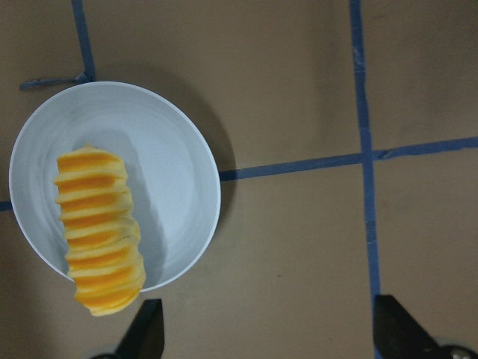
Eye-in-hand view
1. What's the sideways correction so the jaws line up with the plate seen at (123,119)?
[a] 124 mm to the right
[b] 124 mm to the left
b
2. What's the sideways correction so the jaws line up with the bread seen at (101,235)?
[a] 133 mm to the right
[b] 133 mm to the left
b
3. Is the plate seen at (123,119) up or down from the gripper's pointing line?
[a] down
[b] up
b
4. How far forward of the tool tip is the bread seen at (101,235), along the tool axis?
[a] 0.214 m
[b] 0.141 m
b
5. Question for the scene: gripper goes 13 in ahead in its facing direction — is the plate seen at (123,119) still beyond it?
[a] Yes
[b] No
b
